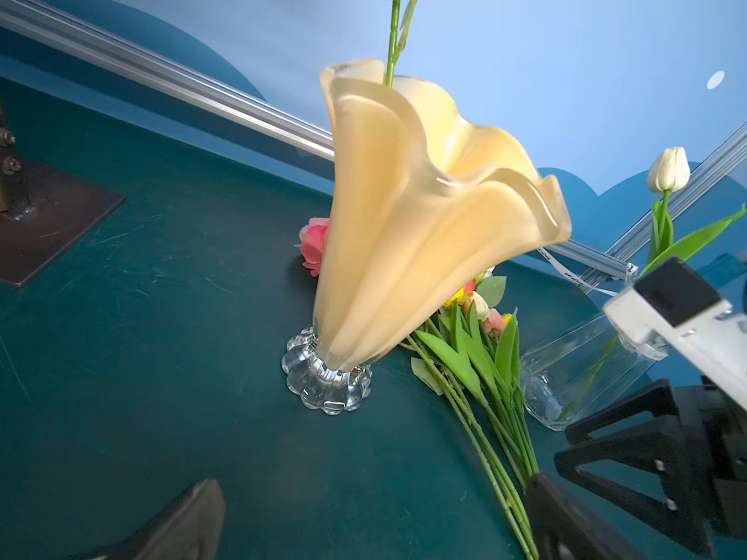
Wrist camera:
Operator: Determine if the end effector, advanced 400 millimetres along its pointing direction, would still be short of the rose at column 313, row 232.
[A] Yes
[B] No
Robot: [B] No
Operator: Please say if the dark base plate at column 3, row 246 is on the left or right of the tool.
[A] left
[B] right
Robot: [A] left
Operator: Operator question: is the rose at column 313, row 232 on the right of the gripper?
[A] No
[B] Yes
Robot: [A] No
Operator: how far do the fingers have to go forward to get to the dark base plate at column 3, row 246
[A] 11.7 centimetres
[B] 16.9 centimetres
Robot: [B] 16.9 centimetres
